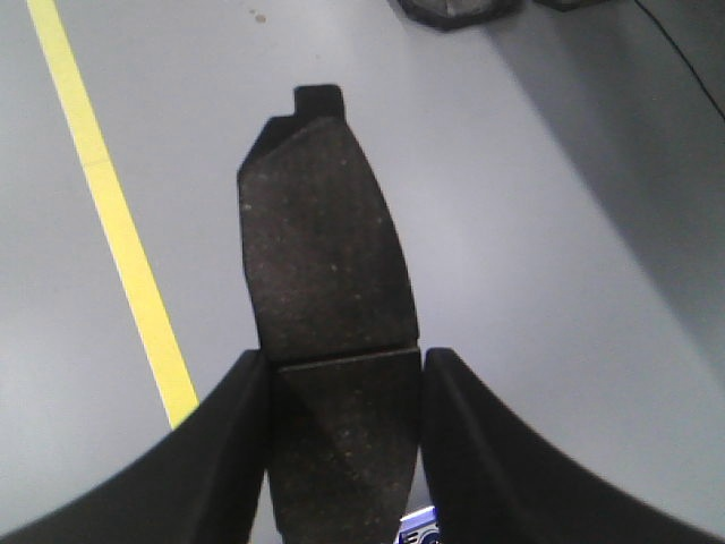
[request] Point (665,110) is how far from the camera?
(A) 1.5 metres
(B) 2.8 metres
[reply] (A) 1.5 metres
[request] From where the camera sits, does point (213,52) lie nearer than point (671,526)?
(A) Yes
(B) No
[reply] (B) No
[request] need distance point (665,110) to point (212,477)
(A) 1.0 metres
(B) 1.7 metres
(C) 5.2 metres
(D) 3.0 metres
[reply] (B) 1.7 metres
